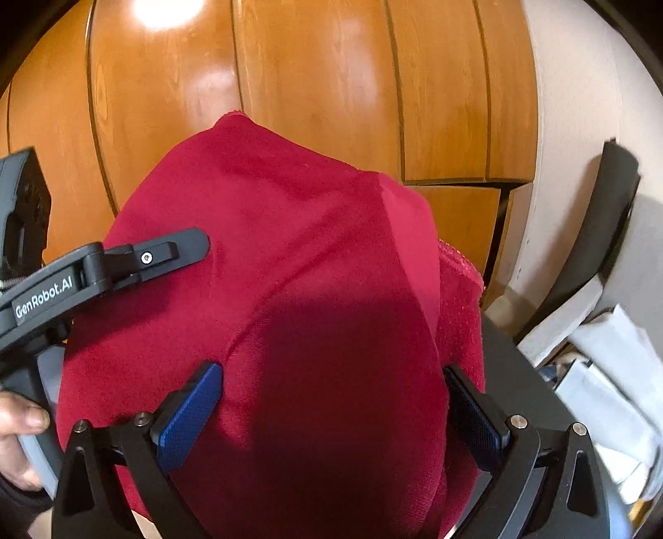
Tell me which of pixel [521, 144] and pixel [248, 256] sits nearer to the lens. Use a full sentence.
Of pixel [521, 144] and pixel [248, 256], the shallower in depth is pixel [248, 256].
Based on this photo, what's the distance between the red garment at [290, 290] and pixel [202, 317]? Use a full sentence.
The direct distance between the red garment at [290, 290] and pixel [202, 317] works out to 4.7 cm.
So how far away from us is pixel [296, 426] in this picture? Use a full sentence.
The distance between the camera and pixel [296, 426] comes out to 9.3 cm.
